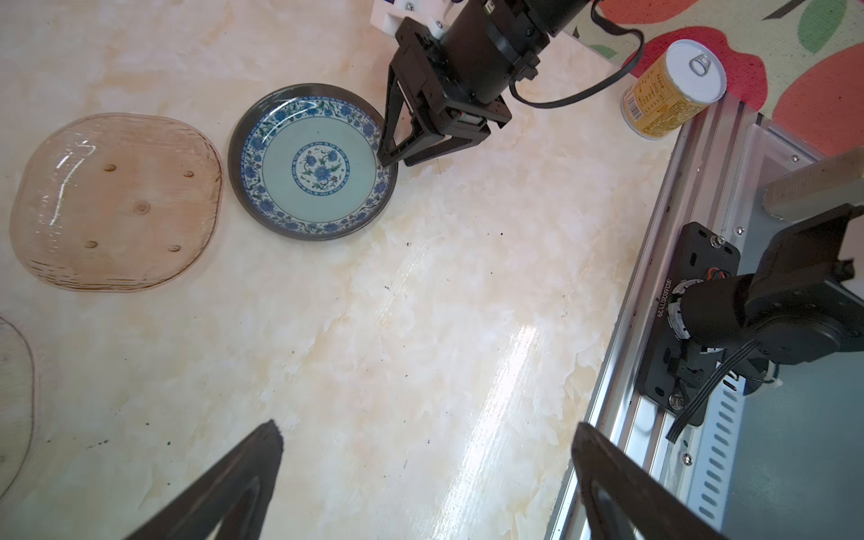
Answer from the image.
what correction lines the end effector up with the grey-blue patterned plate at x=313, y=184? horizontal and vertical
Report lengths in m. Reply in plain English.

Jog 0.104 meters to the left and 0.021 meters up.

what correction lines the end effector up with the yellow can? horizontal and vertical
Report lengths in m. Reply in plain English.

Jog 0.275 meters to the right and 0.105 meters up.

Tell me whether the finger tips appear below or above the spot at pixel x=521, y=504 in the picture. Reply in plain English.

In the picture, the finger tips are above the spot at pixel x=521, y=504.

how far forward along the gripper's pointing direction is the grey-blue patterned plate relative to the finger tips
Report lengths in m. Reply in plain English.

Around 0.233 meters forward.

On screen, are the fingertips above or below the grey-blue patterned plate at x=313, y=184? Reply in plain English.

The fingertips appear below the grey-blue patterned plate at x=313, y=184 in the frame.

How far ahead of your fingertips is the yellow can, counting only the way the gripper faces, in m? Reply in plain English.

Something like 0.298 meters.

